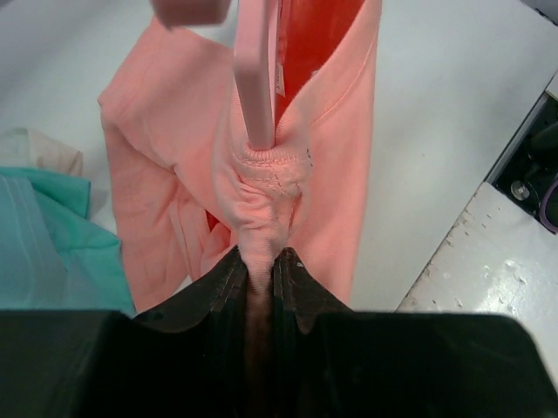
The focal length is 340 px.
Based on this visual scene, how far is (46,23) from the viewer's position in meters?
0.49

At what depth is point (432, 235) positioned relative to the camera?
469 millimetres

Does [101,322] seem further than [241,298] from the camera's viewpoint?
No

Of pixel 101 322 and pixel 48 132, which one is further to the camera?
pixel 48 132

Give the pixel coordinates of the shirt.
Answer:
(340, 131)

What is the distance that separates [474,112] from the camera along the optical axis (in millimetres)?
527

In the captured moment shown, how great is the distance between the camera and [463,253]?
0.47 meters

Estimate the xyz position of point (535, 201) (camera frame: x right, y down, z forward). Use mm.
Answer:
(383, -19, 496)

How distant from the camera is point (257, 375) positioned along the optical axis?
0.332ft

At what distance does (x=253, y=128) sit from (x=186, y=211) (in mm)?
357

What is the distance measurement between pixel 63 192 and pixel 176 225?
5.38 inches

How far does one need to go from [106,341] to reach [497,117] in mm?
637

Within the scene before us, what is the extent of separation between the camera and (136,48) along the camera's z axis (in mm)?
492

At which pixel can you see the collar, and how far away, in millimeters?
(261, 174), 117 millimeters

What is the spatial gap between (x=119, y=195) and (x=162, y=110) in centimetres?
13.4

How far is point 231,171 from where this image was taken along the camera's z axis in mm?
122

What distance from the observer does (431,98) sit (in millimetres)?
525

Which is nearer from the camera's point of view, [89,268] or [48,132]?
[89,268]

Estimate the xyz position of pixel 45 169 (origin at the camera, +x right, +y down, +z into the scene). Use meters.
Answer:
(-0.275, -0.054, 0.403)
